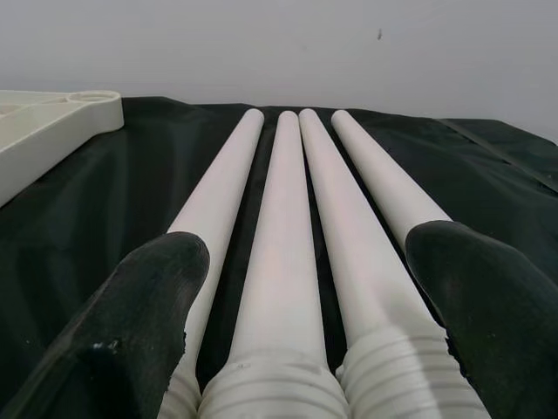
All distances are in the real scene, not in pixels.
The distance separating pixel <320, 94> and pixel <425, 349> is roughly forty-five centimetres.
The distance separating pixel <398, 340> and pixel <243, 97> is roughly forty-four centimetres.
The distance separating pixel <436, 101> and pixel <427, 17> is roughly twelve centimetres.
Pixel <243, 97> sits fifty centimetres from the camera.
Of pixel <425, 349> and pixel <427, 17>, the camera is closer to pixel <425, 349>.
